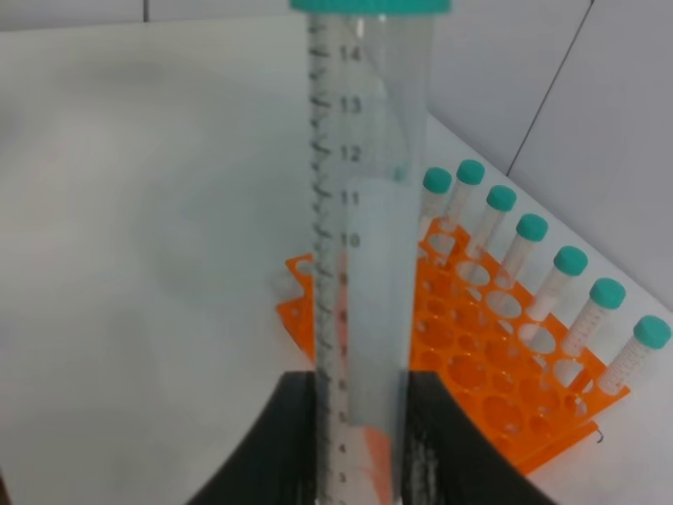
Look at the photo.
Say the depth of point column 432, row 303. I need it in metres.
0.506 m
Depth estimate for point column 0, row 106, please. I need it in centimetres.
60.0 cm
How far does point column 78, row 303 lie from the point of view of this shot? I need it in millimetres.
465 mm
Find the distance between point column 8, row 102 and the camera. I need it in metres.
0.609 m
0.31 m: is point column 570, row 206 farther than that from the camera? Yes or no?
Yes
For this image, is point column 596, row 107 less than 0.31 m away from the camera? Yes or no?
No
